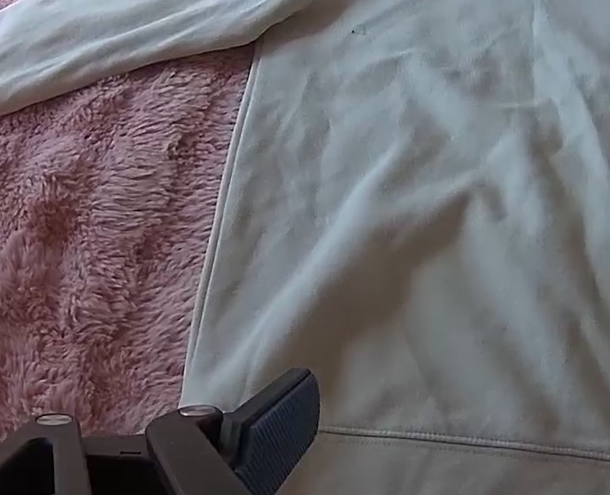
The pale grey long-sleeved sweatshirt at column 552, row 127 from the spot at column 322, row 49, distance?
The actual distance between the pale grey long-sleeved sweatshirt at column 552, row 127 and the spot at column 322, row 49 is close to 6.6 inches.
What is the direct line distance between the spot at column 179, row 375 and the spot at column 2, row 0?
The distance of the spot at column 179, row 375 from the spot at column 2, row 0 is about 17.2 inches.
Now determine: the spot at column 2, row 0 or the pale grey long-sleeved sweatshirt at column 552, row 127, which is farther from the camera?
Of the spot at column 2, row 0 and the pale grey long-sleeved sweatshirt at column 552, row 127, the one with the larger depth is the spot at column 2, row 0.
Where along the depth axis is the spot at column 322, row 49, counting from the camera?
In this image, the depth of the spot at column 322, row 49 is roughly 17.6 inches.
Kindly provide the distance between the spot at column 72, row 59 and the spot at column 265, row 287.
Measured in 3D, the distance from the spot at column 72, row 59 to the spot at column 265, row 287 is 10.0 inches.
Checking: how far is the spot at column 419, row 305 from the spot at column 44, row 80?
A straight line from the spot at column 419, row 305 to the spot at column 44, row 80 would be 12.9 inches long.
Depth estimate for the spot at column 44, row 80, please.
Relative to the camera, the spot at column 44, row 80 sits at a depth of 18.4 inches.
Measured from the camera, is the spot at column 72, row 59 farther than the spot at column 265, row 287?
yep
